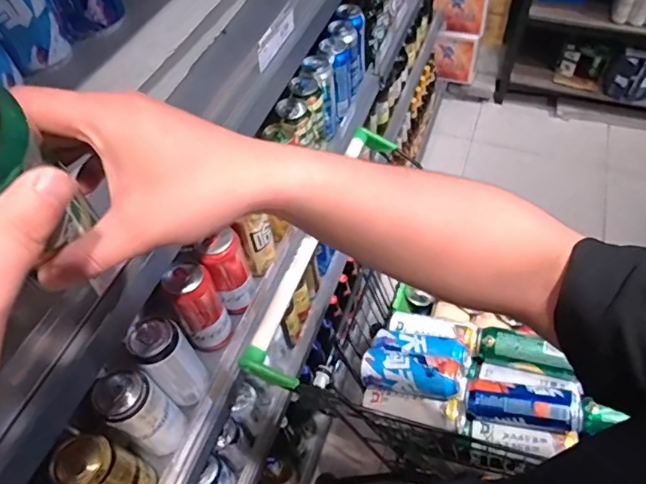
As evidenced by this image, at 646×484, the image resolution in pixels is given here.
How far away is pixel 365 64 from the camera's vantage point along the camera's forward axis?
1141 mm

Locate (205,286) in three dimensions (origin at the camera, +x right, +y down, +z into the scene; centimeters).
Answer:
(-16.1, 6.2, 68.3)

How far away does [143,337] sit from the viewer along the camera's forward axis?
60.7cm

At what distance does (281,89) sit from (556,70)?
86.55 inches

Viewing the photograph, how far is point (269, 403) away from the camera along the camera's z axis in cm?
106.1

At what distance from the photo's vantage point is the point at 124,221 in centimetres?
26.4

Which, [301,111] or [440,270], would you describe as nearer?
[440,270]

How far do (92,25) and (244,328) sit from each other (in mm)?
465

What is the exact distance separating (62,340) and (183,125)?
0.763 feet

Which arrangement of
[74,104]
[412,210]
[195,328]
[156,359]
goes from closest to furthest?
[74,104] < [412,210] < [156,359] < [195,328]

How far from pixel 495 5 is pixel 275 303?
7.656 feet

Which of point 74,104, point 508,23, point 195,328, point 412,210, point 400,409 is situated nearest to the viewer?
point 74,104

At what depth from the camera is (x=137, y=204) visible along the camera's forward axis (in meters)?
0.264

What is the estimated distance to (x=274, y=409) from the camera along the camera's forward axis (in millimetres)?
1063

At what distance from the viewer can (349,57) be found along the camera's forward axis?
3.340ft

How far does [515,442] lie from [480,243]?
600mm

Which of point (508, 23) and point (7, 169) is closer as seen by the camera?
point (7, 169)

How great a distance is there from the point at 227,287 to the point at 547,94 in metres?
2.267

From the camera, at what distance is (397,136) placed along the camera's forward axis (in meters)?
1.738

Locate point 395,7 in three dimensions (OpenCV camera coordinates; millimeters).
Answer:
(188, -605, 1257)

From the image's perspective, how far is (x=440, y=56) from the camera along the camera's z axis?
2280 mm

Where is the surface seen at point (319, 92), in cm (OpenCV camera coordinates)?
(-0.6, -27.9, 91.2)

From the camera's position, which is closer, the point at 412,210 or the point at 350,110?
the point at 412,210
